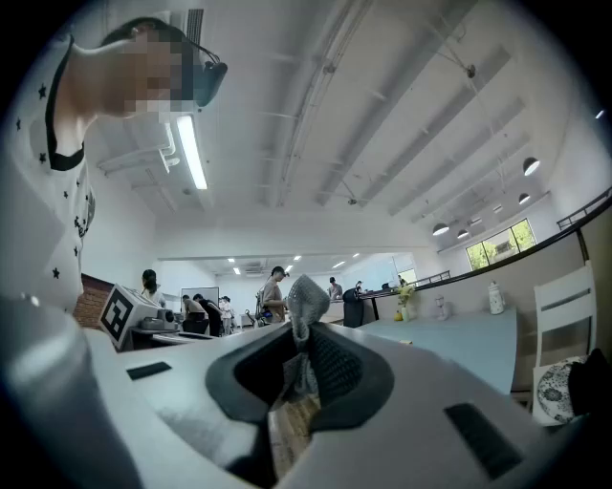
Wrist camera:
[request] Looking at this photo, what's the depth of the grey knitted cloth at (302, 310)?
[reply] It's 0.097 m away.
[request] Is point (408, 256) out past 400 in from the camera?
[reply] No
